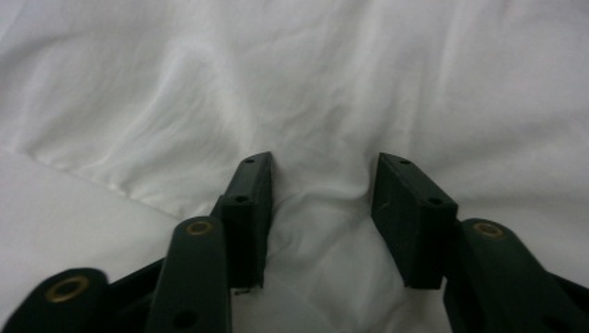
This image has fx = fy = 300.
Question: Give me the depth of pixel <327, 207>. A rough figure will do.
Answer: 6 inches

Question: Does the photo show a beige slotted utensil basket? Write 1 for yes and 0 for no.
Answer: 0

